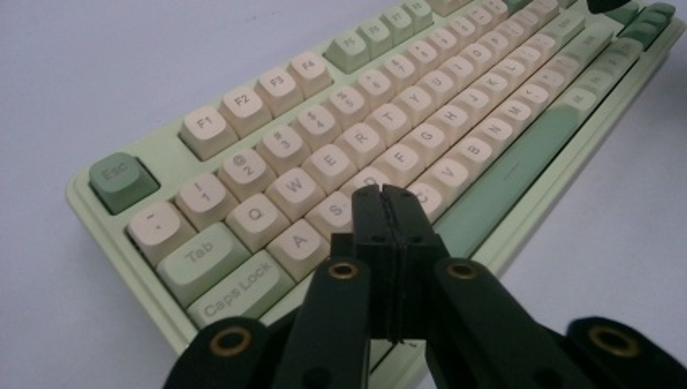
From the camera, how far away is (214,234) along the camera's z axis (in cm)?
12.5

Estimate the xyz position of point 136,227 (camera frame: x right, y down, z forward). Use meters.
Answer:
(-0.071, 0.011, 0.120)

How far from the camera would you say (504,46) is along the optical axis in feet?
0.665

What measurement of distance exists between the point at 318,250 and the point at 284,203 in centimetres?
2.3

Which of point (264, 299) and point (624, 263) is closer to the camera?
point (264, 299)

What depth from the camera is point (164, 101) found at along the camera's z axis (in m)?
0.205

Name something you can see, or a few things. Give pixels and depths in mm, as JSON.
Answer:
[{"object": "key", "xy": [298, 245], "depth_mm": 126}]

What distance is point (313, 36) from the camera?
0.247 metres

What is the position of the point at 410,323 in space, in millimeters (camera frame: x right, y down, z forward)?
(14, 27, 74)

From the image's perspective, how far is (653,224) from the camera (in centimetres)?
17.5

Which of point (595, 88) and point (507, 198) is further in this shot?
point (595, 88)

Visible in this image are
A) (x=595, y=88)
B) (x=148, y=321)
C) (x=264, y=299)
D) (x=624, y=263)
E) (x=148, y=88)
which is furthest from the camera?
(x=148, y=88)

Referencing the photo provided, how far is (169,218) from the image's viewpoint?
0.124m

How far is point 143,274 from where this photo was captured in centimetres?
12.0

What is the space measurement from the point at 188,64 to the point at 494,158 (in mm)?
192

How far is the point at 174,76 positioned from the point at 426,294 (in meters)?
0.212

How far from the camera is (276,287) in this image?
0.118 m

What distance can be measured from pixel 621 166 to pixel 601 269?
7.2 centimetres
